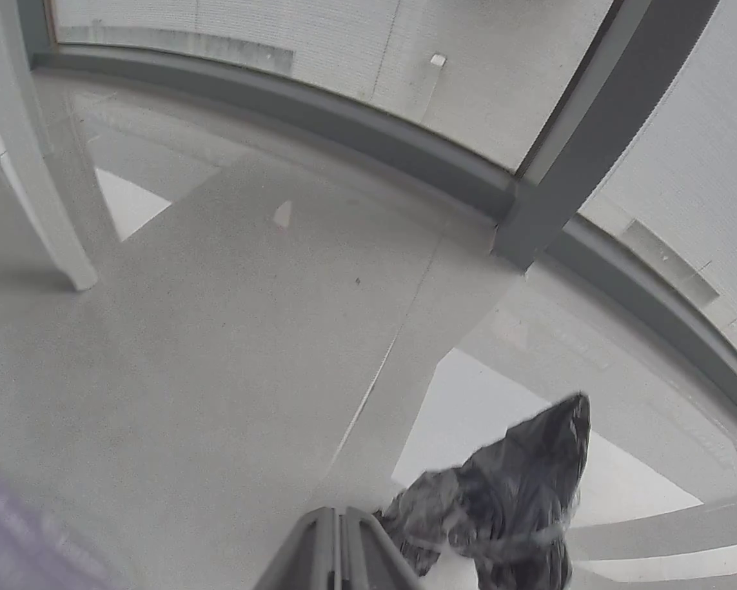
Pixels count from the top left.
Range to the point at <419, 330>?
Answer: 373 mm
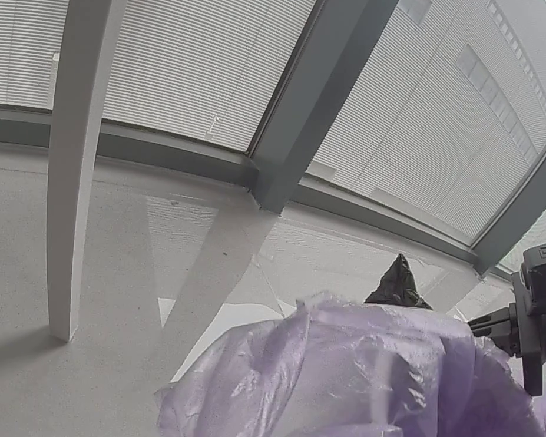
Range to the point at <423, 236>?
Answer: 1277 mm
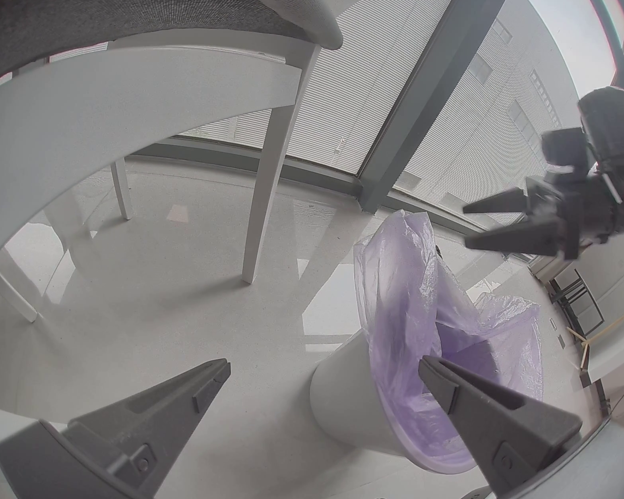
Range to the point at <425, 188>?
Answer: 943 mm
